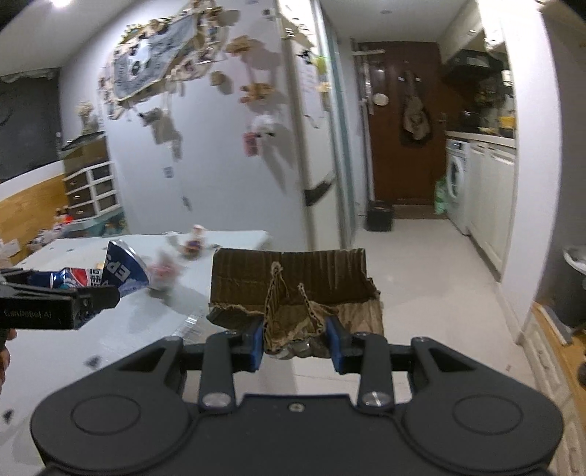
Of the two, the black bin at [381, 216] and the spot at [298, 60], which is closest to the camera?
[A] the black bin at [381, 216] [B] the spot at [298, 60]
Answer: B
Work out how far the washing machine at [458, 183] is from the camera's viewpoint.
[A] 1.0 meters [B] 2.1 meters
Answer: B
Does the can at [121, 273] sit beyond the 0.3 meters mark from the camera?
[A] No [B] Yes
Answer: A
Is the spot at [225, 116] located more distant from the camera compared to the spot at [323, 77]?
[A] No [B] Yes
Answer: A
